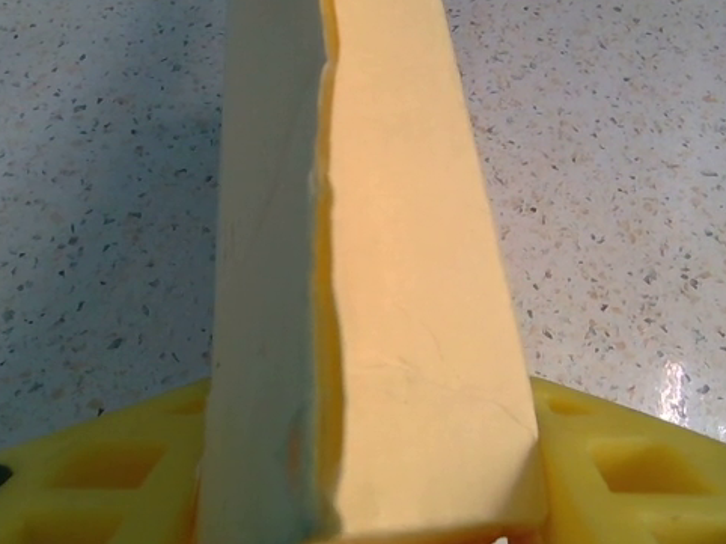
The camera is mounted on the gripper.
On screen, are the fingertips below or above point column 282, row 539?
above

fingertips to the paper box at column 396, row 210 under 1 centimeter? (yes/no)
no

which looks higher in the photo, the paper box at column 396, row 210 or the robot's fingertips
the paper box at column 396, row 210

